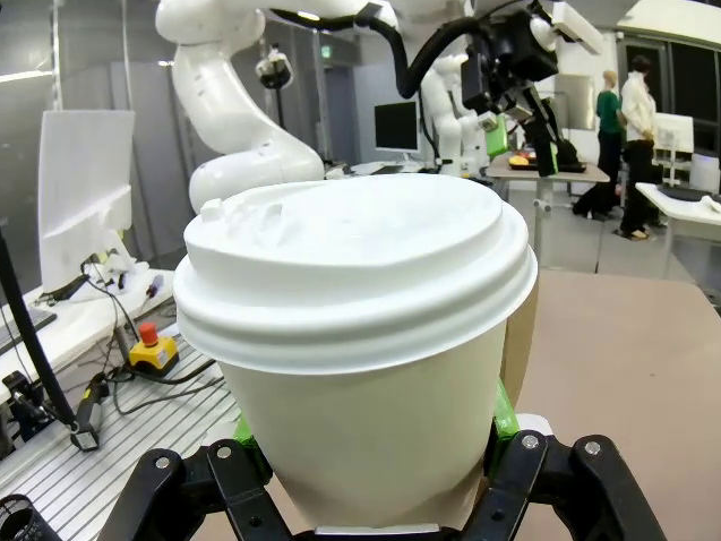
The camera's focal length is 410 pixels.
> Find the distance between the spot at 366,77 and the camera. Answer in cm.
565.2 centimetres
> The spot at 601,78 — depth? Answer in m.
4.501 metres
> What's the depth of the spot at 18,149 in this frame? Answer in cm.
193.8 centimetres
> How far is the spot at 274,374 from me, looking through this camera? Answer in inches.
2.9 inches
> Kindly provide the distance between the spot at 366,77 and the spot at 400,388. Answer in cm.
627.2 centimetres
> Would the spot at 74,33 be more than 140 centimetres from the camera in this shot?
Yes
